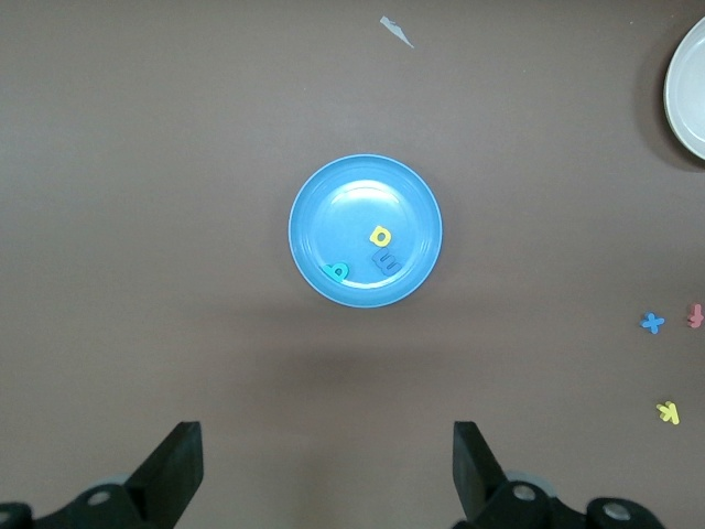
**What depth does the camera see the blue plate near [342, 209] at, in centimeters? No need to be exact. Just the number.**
56

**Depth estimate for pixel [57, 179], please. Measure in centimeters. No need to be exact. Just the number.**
57

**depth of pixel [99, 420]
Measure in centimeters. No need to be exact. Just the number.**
61

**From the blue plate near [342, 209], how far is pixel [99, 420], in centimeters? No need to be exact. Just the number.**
47

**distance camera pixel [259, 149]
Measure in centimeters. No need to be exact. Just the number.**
56

